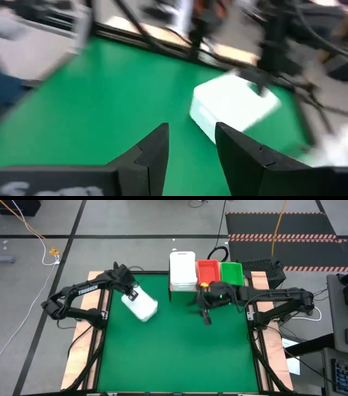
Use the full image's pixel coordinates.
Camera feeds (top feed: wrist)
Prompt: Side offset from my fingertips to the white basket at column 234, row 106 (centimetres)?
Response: right: 12.0

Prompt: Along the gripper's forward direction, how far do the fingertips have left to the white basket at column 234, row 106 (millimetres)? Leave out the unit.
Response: 265

